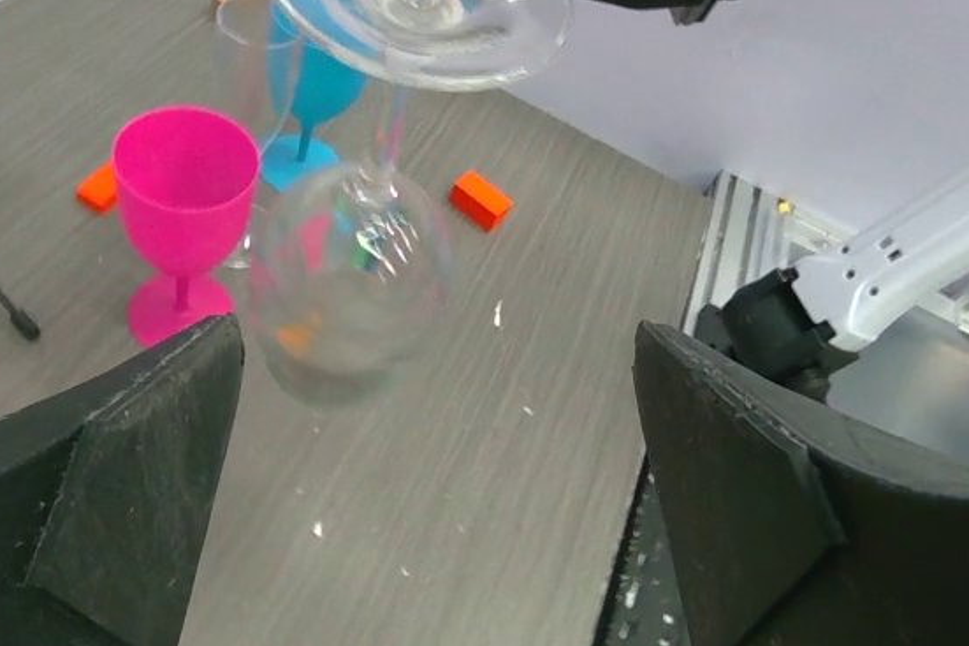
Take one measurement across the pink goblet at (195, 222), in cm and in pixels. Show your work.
Physical size ≈ 7.2 cm
Opposite edges: (125, 230), (249, 217)
Apparent size = √((249 - 125)² + (230 - 217)²) = 125 px
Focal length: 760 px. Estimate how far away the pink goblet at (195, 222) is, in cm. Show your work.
Distance = focal length × physical size / apparent size = 760 × 7.2 / 125 = 43.8 cm
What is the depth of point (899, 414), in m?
0.695
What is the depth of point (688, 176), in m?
0.871
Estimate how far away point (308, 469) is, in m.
0.513
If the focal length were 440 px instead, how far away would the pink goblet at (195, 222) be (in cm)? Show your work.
Distance = focal length × physical size / apparent size = 440 × 7.2 / 125 = 25.3 cm
